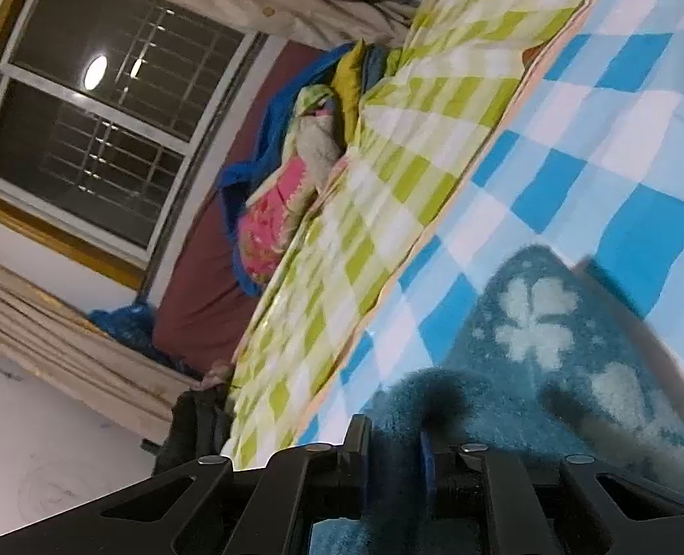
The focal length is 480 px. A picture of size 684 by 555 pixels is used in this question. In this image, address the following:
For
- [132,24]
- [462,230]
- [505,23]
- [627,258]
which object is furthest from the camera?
[132,24]

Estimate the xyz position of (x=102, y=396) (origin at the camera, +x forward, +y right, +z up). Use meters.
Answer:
(2.167, -1.206, -0.567)

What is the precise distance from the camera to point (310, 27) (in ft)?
5.743

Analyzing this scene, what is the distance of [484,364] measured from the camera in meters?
0.200

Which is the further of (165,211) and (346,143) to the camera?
(165,211)

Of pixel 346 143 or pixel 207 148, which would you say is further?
pixel 207 148

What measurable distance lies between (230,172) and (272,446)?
143.7 cm

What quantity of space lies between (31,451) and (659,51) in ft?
8.506

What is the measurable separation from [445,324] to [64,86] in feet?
8.214

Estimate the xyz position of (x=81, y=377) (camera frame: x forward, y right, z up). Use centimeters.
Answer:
(215.6, -132.1, -47.4)

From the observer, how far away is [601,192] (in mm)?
233

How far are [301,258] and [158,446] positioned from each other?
71.26 inches

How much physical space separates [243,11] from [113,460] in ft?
7.080

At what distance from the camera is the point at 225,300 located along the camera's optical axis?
215.9cm

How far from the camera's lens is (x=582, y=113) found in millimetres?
289

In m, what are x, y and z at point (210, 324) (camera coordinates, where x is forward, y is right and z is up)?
(2.215, -0.620, -0.212)

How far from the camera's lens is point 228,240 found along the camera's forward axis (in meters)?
2.050

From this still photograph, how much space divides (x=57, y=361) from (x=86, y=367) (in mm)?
179

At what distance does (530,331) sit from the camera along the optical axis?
18.4cm

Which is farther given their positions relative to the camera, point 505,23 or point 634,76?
point 505,23

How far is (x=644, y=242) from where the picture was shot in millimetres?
188

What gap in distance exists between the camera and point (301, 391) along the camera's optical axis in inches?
22.13

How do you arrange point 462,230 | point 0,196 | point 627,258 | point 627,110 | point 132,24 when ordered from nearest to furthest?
point 627,258
point 627,110
point 462,230
point 132,24
point 0,196
